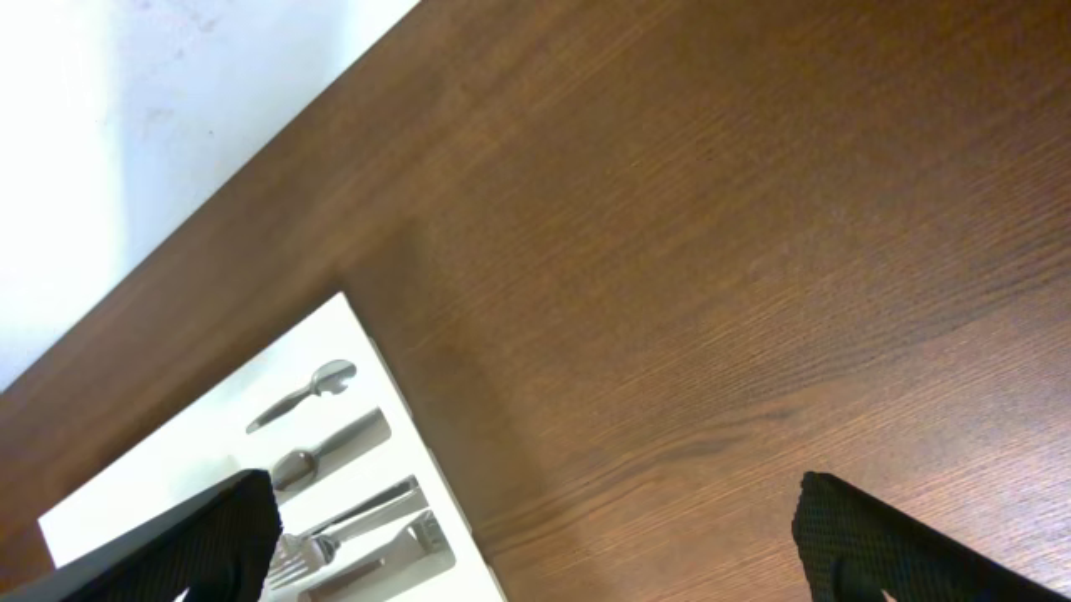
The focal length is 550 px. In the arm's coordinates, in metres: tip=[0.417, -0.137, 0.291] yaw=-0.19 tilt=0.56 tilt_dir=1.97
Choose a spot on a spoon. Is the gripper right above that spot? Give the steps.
Spoon: at (328, 382)
Going straight down, the gripper lands at: (673, 361)
Error right in the image: about -0.286 m
Error up in the image: about -0.027 m
Image right, in the arm's axes = (cos(yaw), sin(yaw)) = (cos(-0.19), sin(-0.19)) = (0.982, -0.189)
Image up, in the arm's axes = (-sin(yaw), cos(yaw)) = (0.189, 0.982)
Move = error right * image right + error up * image up = -0.286 * (0.982, -0.189) + (-0.027) * (0.189, 0.982) = (-0.286, 0.028) m
Target = tip + move = (0.417, -0.137) + (-0.286, 0.028) = (0.131, -0.109) m
Length of the move = sqrt((-0.286)^2 + 0.028^2) = 0.287 m
Lined up (within 0.02 m)? 0.287 >= 0.02, so no
